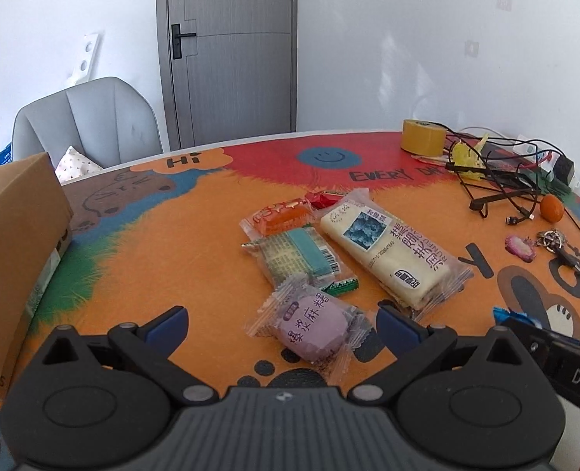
whats closer to the camera the surface at <150, 349> or the surface at <392, 62>
[A] the surface at <150, 349>
[B] the surface at <392, 62>
[A] the surface at <150, 349>
Kindly provide the distance between the surface at <462, 329> and the surface at <55, 319>.
[A] 30.6 cm
[B] 11.4 cm
[C] 6.9 cm
[D] 18.7 cm
[A] 30.6 cm
Checking: how far is the surface at <299, 186> from my camera right now?
[A] 33.4 cm
[B] 53.9 cm
[A] 33.4 cm
What's the camera depth reading for the surface at <55, 319>?
[A] 33.5 cm
[B] 16.4 cm
[C] 68.2 cm
[B] 16.4 cm
I want to know how far the surface at <150, 349> is from the surface at <299, 186>.
[A] 71.4 cm
[B] 114.1 cm
[C] 28.0 cm
[D] 44.7 cm
[C] 28.0 cm
does the surface at <277, 38> exceed 70 cm in distance from the camera
[A] No
[B] Yes
[B] Yes
Estimate the distance between the camera and the surface at <234, 321>.
[A] 34.0 cm
[B] 18.1 cm
[B] 18.1 cm
